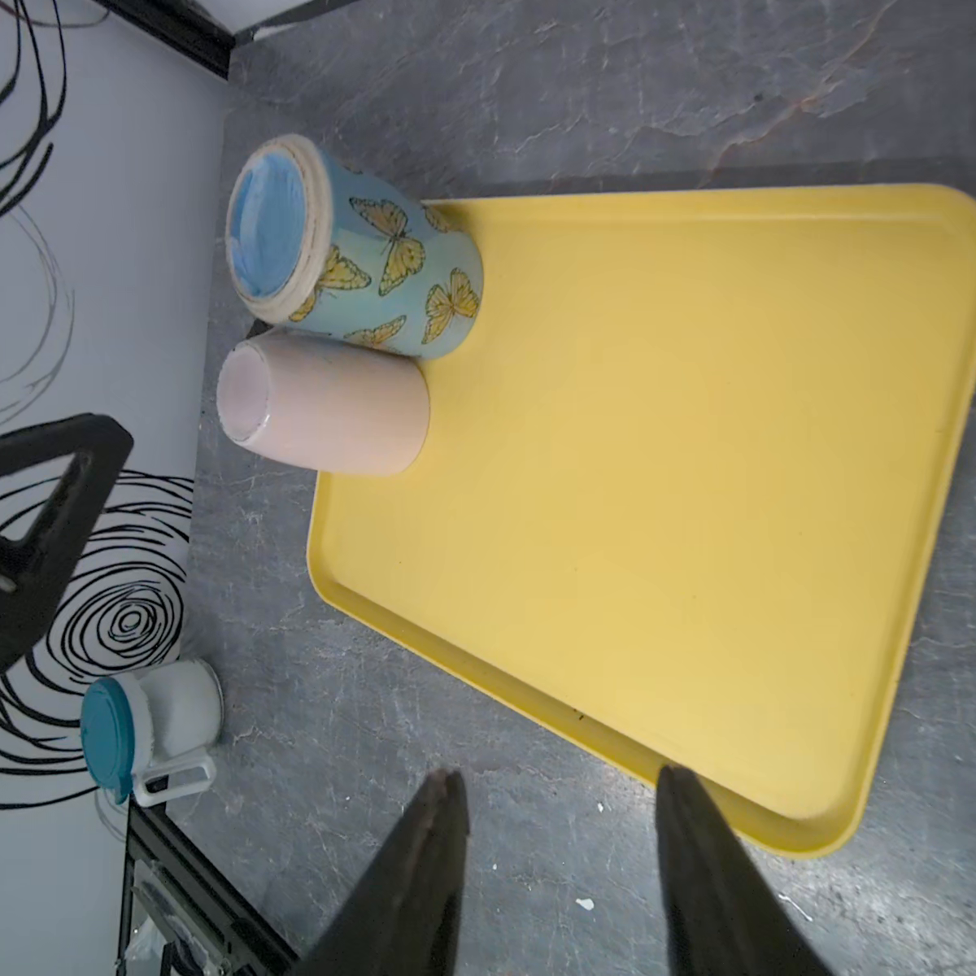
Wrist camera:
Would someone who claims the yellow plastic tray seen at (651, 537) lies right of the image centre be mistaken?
No.
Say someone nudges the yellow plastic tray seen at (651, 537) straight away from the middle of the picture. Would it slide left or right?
Right.
